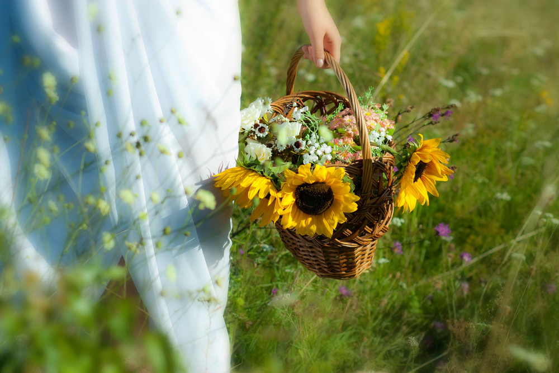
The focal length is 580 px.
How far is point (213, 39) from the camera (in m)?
1.01
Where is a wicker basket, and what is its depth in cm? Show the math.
Pixel: (367, 187)
Edge pixels: (327, 53), (352, 278)
Apparent size = √((352 − 327)² + (278 − 53)²) = 226 px
Physical size ≈ 42.0 cm
Distance from the camera = focal length × physical size ÷ apparent size = 580 × 42.0 ÷ 226 = 107.8 cm
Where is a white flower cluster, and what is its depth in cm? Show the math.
Pixel: (255, 112)
Edge pixels: (241, 127), (269, 98)
Apparent size = √((269 − 241)² + (127 − 98)²) = 40 px
Physical size ≈ 7.9 cm
Distance from the camera = focal length × physical size ÷ apparent size = 580 × 7.9 ÷ 40 = 114.5 cm
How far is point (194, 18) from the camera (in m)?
0.99
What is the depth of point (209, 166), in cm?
104.6
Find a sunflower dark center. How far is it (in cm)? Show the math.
Pixel: (313, 198)
Edge pixels: (295, 199), (333, 196)
Apparent size = √((333 − 295)² + (199 − 196)²) = 38 px
Physical size ≈ 6.7 cm
Distance from the camera = focal length × physical size ÷ apparent size = 580 × 6.7 ÷ 38 = 102.3 cm
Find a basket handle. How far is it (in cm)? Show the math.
Pixel: (351, 104)
Edge pixels: (301, 47), (372, 180)
Apparent size = √((372 − 301)² + (180 − 47)²) = 151 px
Physical size ≈ 26.4 cm
Distance from the camera = focal length × physical size ÷ apparent size = 580 × 26.4 ÷ 151 = 101.4 cm
